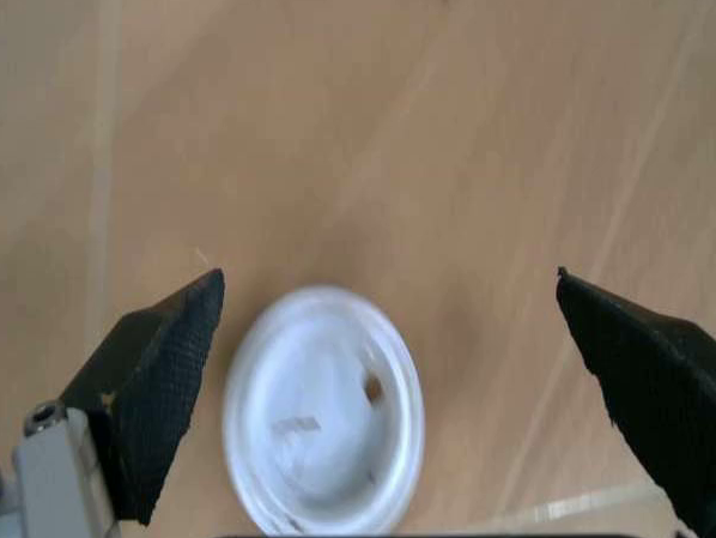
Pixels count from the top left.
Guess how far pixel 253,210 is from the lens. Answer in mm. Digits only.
233
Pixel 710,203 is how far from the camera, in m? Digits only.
0.260
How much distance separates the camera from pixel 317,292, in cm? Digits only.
21.5
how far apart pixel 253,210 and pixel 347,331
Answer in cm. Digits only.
8.1
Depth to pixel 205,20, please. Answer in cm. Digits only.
26.6
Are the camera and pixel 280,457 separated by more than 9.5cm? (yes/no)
Yes.
